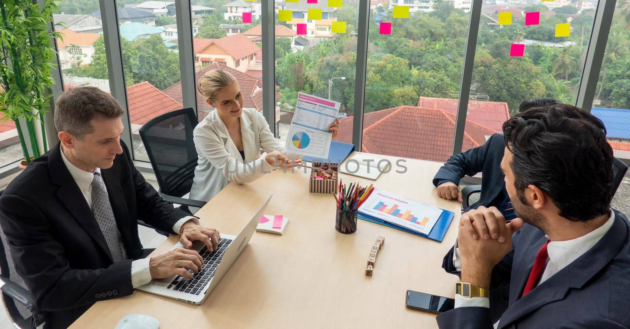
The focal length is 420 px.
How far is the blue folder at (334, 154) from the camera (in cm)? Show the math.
Edges: (302, 159), (354, 145)
Real size ≈ 33.0 cm
Size in the image = √((354 − 302)² + (159 − 145)²) = 54 px
Depth = focal length × real size / size in the image = 420 × 33.0 / 54 = 256.7 cm
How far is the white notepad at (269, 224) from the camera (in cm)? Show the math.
Edges: (259, 221), (287, 226)
Real size ≈ 11.6 cm
Size in the image = √((287 − 259)² + (226 − 221)²) = 28 px
Depth = focal length × real size / size in the image = 420 × 11.6 / 28 = 174.0 cm
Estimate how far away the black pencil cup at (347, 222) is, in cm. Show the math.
Edges: (346, 210), (346, 234)
Real size ≈ 9.8 cm
Size in the image = 234 − 210 = 24 px
Depth = focal length × real size / size in the image = 420 × 9.8 / 24 = 171.5 cm
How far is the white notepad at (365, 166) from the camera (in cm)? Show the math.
Edges: (344, 160), (389, 170)
Real size ≈ 26.4 cm
Size in the image = √((389 − 344)² + (170 − 160)²) = 46 px
Depth = focal length × real size / size in the image = 420 × 26.4 / 46 = 241.0 cm
